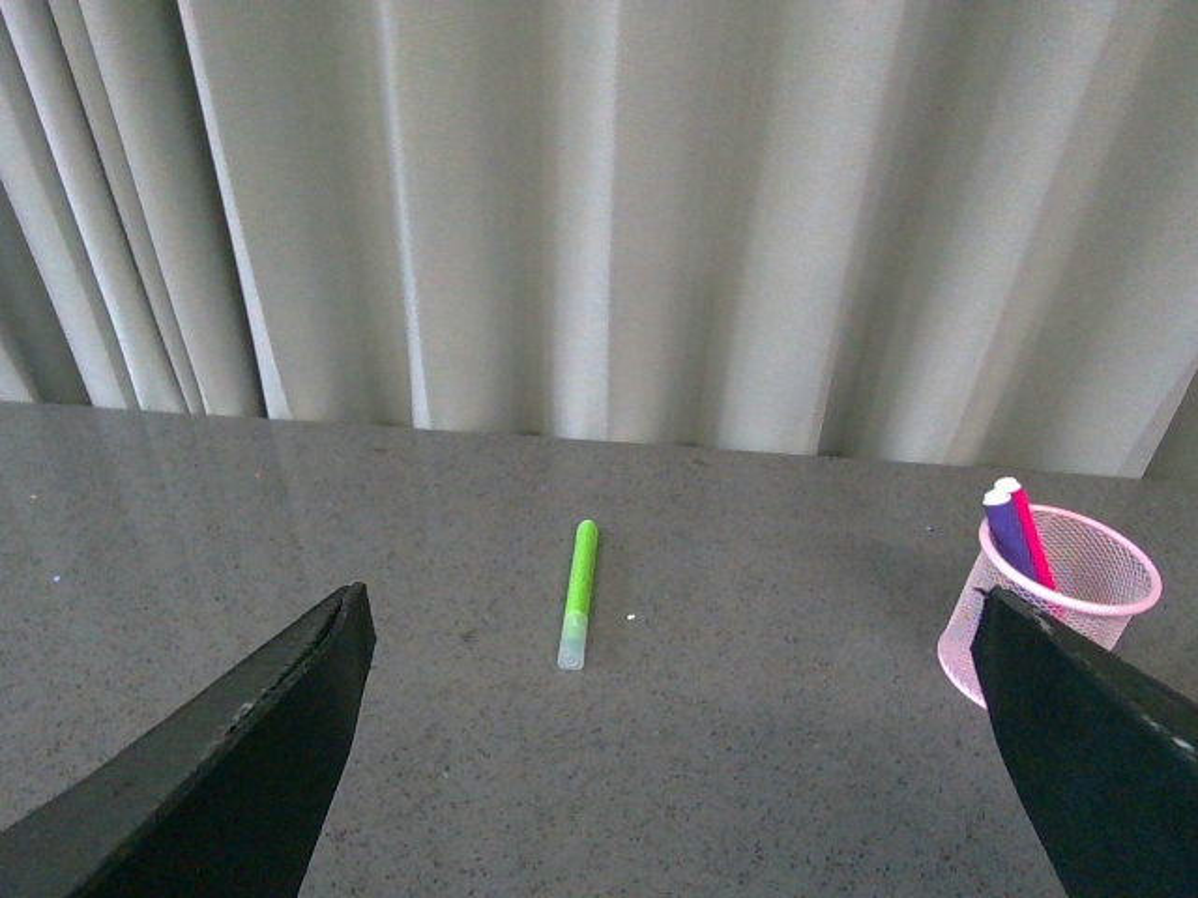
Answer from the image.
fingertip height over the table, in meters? 0.269
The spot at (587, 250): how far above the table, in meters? 0.183
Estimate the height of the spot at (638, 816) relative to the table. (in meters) 0.000
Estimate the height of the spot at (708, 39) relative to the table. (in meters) 0.334
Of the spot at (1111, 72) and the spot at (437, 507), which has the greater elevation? spot at (1111, 72)
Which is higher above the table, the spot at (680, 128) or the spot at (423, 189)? spot at (680, 128)
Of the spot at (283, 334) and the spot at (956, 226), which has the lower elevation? spot at (283, 334)
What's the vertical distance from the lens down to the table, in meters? 0.338
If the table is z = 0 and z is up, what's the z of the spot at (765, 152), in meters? 0.262
